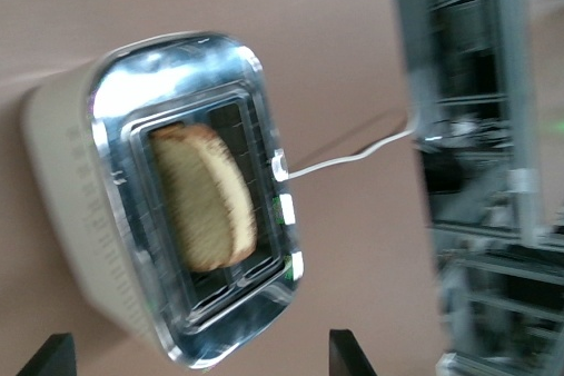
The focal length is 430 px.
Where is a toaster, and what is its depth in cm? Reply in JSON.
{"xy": [96, 235], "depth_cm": 32.8}
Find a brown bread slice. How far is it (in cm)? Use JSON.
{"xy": [207, 197], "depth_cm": 29.3}
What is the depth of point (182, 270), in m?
0.313
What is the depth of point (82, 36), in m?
0.433
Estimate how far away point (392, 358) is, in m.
0.840
